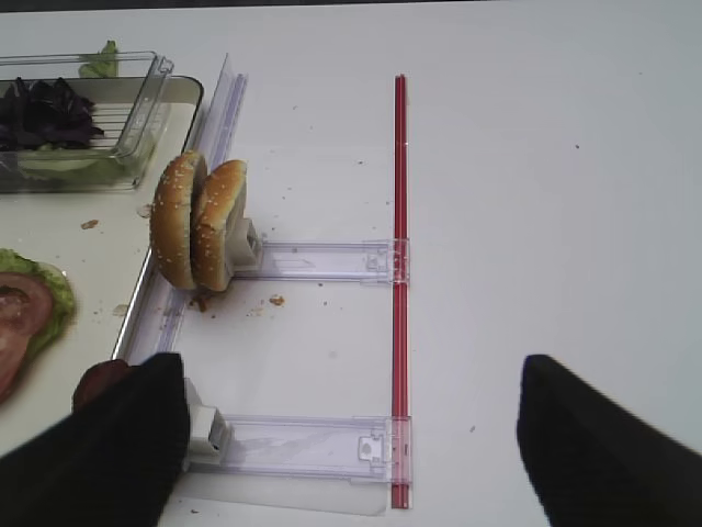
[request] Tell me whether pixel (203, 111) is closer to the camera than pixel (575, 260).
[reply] No.
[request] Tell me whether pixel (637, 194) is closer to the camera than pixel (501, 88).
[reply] Yes.
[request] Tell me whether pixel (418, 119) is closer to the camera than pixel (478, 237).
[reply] No.
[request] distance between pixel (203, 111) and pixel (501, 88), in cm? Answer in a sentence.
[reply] In the real scene, pixel (203, 111) and pixel (501, 88) are separated by 29.0 centimetres, point to point.
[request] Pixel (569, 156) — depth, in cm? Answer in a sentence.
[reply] The depth at pixel (569, 156) is 46.4 centimetres.
